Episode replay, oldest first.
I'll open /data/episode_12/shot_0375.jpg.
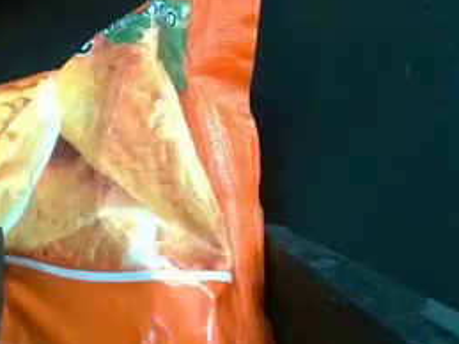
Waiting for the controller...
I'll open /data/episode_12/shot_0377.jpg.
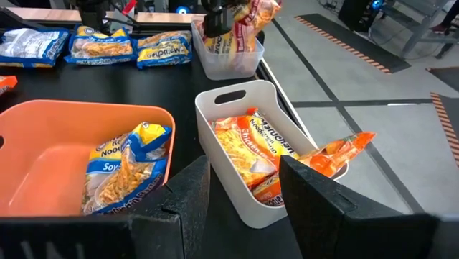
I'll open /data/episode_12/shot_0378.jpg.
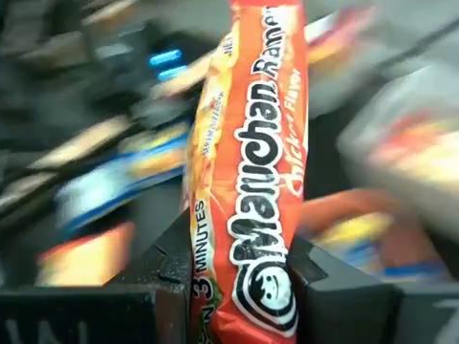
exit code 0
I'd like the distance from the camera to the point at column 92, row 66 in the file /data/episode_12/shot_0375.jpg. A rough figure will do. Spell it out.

One hundred eight millimetres.

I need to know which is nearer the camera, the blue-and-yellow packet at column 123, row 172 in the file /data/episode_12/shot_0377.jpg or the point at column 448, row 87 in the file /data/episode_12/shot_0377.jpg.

The blue-and-yellow packet at column 123, row 172 in the file /data/episode_12/shot_0377.jpg.

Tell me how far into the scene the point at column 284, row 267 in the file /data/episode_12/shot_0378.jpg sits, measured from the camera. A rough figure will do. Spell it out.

Seventy-one millimetres.

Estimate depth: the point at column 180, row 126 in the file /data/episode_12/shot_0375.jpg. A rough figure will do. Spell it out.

One hundred one millimetres.

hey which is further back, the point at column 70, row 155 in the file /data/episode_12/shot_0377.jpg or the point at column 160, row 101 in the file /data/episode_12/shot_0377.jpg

The point at column 160, row 101 in the file /data/episode_12/shot_0377.jpg.

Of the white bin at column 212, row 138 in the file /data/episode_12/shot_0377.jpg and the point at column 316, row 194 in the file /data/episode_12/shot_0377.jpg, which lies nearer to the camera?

The point at column 316, row 194 in the file /data/episode_12/shot_0377.jpg.

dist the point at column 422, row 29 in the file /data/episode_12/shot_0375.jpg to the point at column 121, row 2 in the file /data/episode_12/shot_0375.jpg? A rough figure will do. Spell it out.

Seventy-five millimetres.

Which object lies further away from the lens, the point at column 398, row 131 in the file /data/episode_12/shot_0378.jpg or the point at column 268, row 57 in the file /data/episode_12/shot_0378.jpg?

The point at column 398, row 131 in the file /data/episode_12/shot_0378.jpg.

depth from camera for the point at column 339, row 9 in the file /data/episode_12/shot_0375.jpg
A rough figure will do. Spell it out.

One hundred forty-four millimetres.

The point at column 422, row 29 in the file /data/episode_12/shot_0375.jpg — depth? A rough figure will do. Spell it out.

One hundred thirty-nine millimetres.

